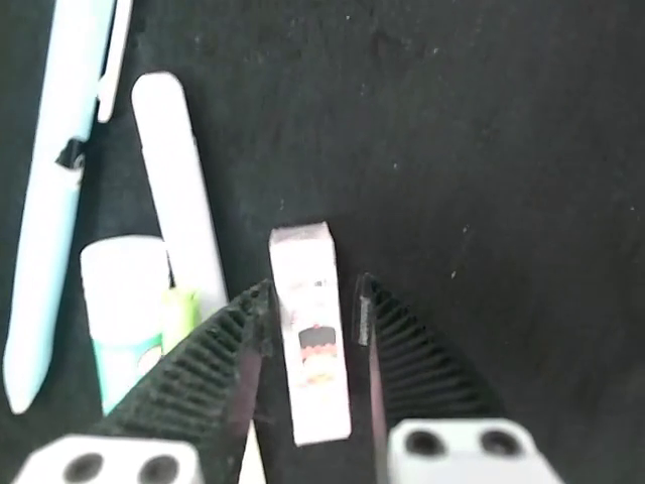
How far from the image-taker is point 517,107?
0.12 metres

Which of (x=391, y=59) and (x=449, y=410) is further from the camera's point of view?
(x=391, y=59)

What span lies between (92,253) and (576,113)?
0.435 ft

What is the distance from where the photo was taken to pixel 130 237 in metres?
0.13

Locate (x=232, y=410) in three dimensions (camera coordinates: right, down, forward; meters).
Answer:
(-0.017, 0.036, 0.094)

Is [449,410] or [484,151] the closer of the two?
[449,410]

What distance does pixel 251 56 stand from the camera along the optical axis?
0.12 metres

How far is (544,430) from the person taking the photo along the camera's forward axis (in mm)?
150

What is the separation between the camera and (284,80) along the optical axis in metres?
0.12

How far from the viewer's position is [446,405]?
0.09 metres

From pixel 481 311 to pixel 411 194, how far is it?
0.139 ft

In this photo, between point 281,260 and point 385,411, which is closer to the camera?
point 385,411

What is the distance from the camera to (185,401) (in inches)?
3.56

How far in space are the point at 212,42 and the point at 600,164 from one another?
108mm

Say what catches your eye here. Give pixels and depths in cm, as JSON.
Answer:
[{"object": "pen", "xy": [55, 202], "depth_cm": 12.1}, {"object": "white stick", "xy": [182, 192], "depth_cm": 12.0}, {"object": "small white eraser", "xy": [307, 344], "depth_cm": 12.3}]

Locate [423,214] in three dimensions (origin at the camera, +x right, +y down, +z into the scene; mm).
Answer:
(30, -6, 129)

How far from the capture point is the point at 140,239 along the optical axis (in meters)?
0.12

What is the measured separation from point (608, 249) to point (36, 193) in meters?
0.16
